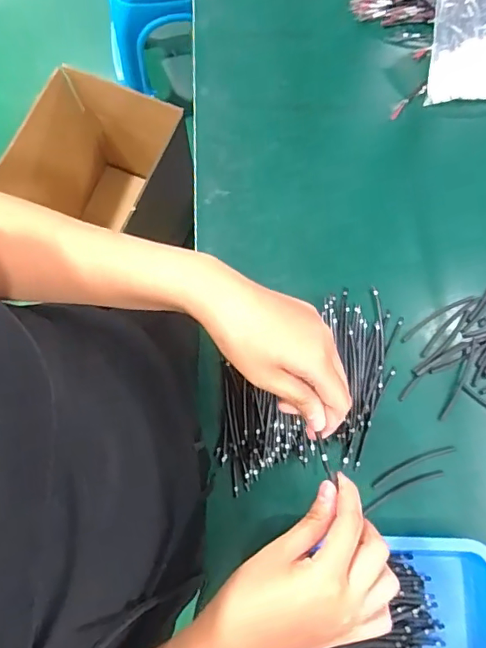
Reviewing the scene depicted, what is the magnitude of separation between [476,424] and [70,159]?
124.4cm

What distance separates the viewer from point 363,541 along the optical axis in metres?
0.360

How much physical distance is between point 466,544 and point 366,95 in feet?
2.028

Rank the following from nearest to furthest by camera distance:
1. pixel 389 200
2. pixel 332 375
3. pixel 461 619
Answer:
pixel 332 375 < pixel 461 619 < pixel 389 200

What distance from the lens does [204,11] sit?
0.792m

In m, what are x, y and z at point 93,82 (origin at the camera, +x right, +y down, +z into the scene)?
(-0.342, -0.555, 1.153)

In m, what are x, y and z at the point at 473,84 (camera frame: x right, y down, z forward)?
(0.345, -0.358, 0.749)

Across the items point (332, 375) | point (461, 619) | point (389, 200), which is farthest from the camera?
point (389, 200)

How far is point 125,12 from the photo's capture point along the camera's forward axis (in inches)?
46.44

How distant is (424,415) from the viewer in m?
0.658

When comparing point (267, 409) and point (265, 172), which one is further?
point (265, 172)

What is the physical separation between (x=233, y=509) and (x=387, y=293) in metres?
0.338

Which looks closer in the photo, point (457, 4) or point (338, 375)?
point (338, 375)

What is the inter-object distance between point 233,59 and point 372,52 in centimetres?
22.0

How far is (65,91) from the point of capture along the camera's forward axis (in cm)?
124.9

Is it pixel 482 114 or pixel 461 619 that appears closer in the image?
pixel 461 619

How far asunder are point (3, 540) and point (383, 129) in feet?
2.345

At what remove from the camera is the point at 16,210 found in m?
0.376

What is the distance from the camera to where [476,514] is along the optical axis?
63.6cm

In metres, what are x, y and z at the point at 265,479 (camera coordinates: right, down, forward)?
(0.027, 0.187, 0.631)

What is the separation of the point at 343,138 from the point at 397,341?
0.999 feet

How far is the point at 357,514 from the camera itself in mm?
360

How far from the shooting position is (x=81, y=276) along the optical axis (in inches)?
14.25
